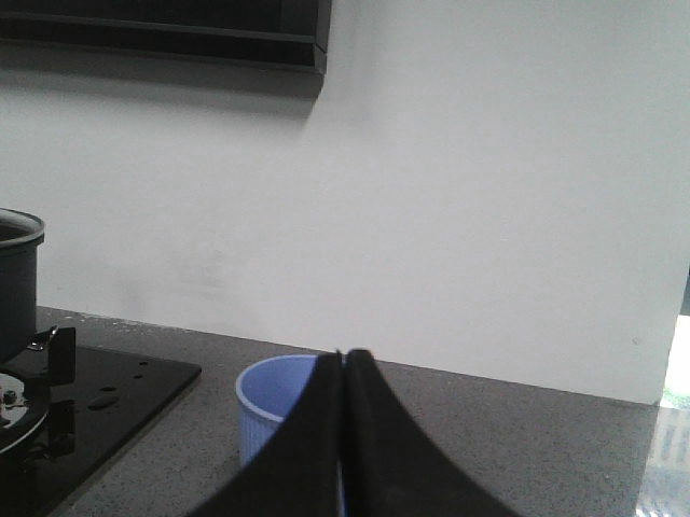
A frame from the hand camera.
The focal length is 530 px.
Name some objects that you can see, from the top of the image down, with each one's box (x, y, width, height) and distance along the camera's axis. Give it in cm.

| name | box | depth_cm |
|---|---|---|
| black range hood | [0, 0, 331, 73] | 49.0 |
| black gas stove | [0, 327, 201, 190] | 43.1 |
| blue plastic cup | [235, 354, 82, 112] | 32.5 |

